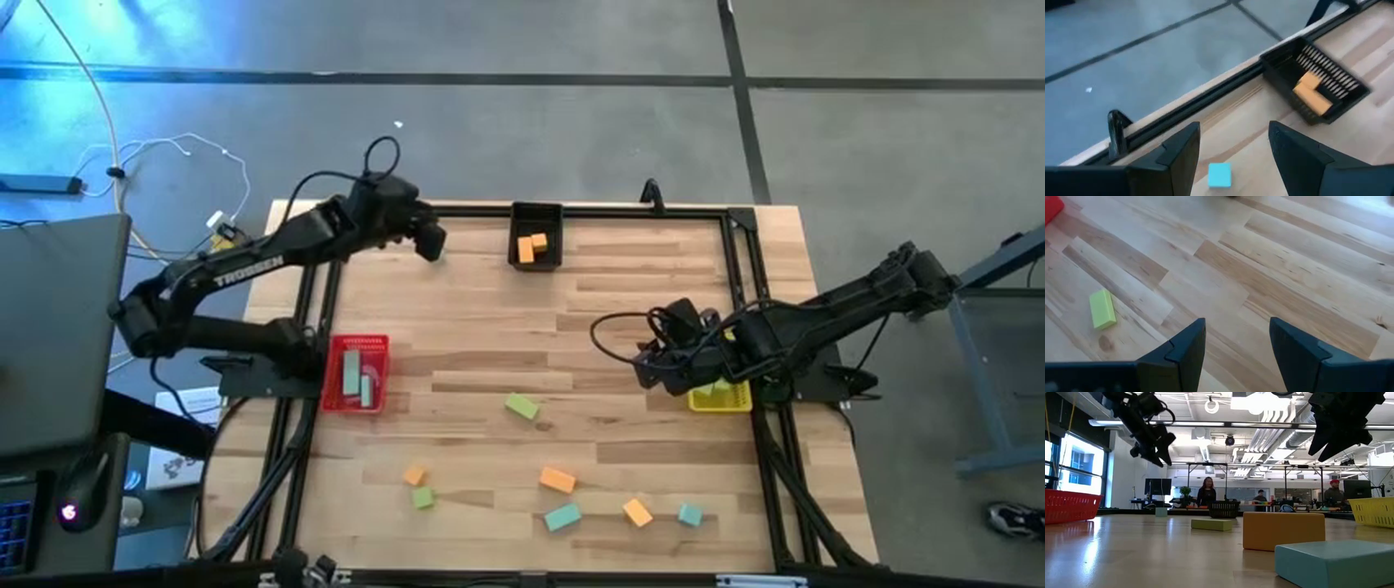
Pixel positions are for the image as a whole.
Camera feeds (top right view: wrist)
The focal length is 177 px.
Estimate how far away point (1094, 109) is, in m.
1.302
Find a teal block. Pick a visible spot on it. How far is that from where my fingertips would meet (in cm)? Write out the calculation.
Where the fingertips would meet: at (1237, 130), depth ≈ 11.0 cm
Teal block: at (1219, 175), depth ≈ 23.6 cm
Ahead = object depth - fingertip depth = 23.6 - 11.0 = 12.6 cm
Right of the fingertips ≈ -1.1 cm
Down from the fingertips ≈ 8.3 cm
Straight-line distance = √(ahead² + right² + down²) = √(12.6² + (-1.1)² + 8.3²) = 15.1 cm
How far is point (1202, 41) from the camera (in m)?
1.701
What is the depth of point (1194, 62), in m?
1.560
